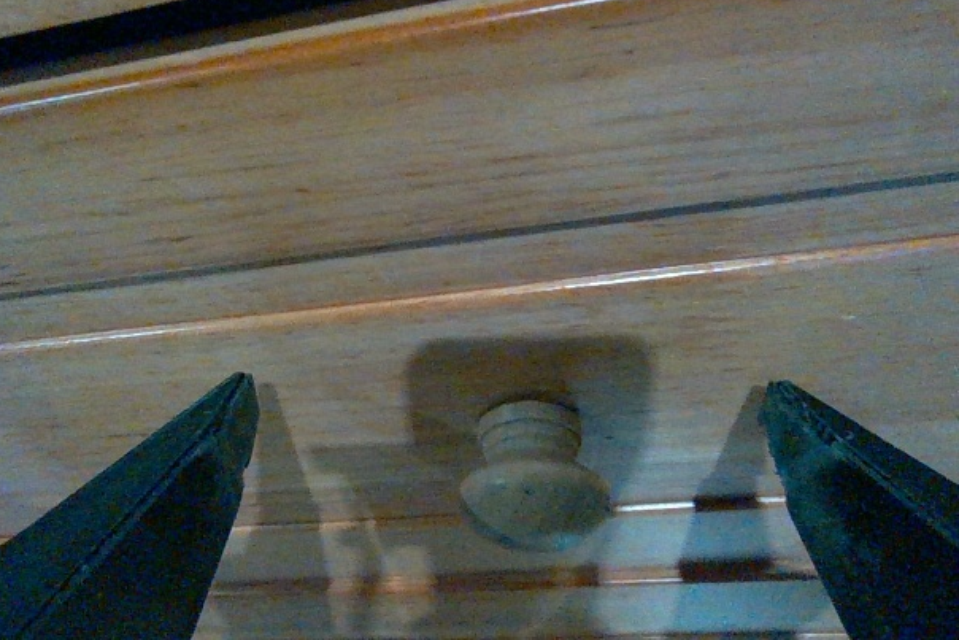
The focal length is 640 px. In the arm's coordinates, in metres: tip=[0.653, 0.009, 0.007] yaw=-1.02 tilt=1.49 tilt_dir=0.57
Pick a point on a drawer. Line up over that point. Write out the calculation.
Drawer: at (451, 148)
Spot straight below the gripper: (505, 401)
Offset right in the picture ≈ -0.001 m
Offset up in the picture ≈ -0.001 m
Picture right, in the arm's axes = (cos(yaw), sin(yaw)) = (cos(-1.02), sin(-1.02)) = (0.523, -0.852)
Picture up, in the arm's axes = (-sin(yaw), cos(yaw)) = (0.852, 0.523)
Move = offset right * picture right + offset up * picture up = -0.001 * (0.523, -0.852) + (-0.001) * (0.852, 0.523) = (-0.001, 0.000) m
Goal = tip + move = (0.653, 0.009) + (-0.001, 0.000) = (0.652, 0.009) m
Length of the move = sqrt((-0.001)^2 + 0.000^2) = 0.001 m
Lined up before moving (within 0.02 m)? 0.001 < 0.02, so yes
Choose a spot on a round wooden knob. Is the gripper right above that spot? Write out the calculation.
Round wooden knob: at (534, 469)
Spot straight below the gripper: (505, 401)
Offset right in the picture ≈ 0.002 m
Offset up in the picture ≈ -0.007 m
Picture right, in the arm's axes = (cos(yaw), sin(yaw)) = (cos(-1.02), sin(-1.02)) = (0.523, -0.852)
Picture up, in the arm's axes = (-sin(yaw), cos(yaw)) = (0.852, 0.523)
Move = offset right * picture right + offset up * picture up = 0.002 * (0.523, -0.852) + (-0.007) * (0.852, 0.523) = (-0.005, -0.005) m
Goal = tip + move = (0.653, 0.009) + (-0.005, -0.005) = (0.648, 0.004) m
Length of the move = sqrt((-0.005)^2 + (-0.005)^2) = 0.007 m
Lined up (within 0.02 m)? 0.007 < 0.02, so yes
